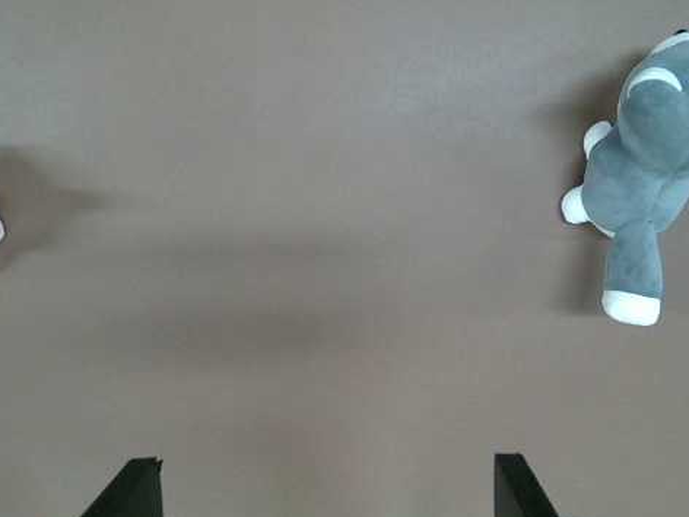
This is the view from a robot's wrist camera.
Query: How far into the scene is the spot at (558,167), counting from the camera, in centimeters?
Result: 61 centimeters
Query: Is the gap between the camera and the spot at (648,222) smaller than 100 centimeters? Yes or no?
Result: Yes
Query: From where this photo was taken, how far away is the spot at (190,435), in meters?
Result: 0.70 meters
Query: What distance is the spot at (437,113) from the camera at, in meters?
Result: 0.61 meters
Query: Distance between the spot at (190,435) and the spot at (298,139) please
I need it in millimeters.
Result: 384 millimeters
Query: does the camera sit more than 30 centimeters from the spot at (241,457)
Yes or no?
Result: Yes
